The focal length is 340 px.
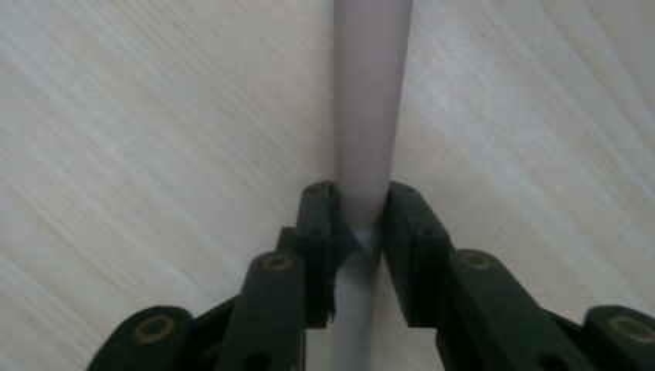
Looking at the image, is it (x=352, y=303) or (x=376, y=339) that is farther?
(x=376, y=339)

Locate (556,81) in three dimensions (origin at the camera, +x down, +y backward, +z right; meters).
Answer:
(-0.034, -0.108, 0.075)

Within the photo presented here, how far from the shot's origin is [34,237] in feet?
0.41

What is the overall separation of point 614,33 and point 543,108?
0.099ft

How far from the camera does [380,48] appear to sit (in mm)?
73

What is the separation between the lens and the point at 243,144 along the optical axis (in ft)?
0.38

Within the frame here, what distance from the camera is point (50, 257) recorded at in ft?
0.42

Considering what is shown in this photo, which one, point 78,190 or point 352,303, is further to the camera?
point 78,190

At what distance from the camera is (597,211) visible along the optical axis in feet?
0.38

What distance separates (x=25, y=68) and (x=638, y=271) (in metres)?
0.23

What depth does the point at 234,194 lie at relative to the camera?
120mm

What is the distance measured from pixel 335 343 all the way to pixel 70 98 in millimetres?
123

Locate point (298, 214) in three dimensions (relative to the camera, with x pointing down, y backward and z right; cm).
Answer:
(0.7, -8.1, -0.7)

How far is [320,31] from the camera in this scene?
109 millimetres

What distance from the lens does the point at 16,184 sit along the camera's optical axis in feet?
0.40

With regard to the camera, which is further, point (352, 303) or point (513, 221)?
point (513, 221)

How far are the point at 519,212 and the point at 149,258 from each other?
13.6 cm

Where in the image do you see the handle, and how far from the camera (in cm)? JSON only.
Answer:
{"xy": [369, 99], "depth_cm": 7.7}
